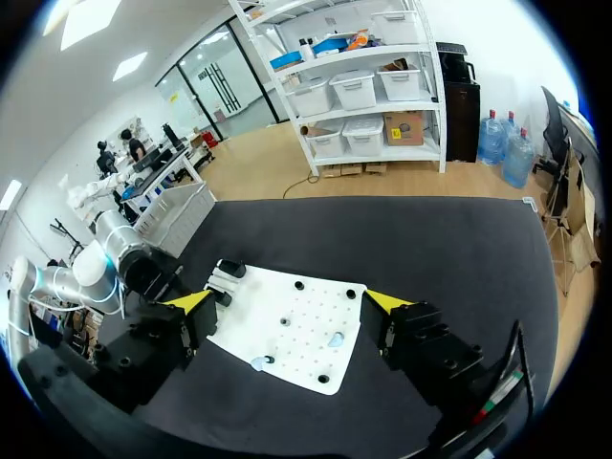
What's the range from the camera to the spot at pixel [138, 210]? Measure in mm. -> About 2305 mm
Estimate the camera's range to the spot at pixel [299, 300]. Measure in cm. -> About 28 cm
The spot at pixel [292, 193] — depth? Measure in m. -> About 1.81 m
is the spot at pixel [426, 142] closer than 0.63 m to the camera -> No
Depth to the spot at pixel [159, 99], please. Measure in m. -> About 3.40 m
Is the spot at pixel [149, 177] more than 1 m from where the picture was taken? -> Yes
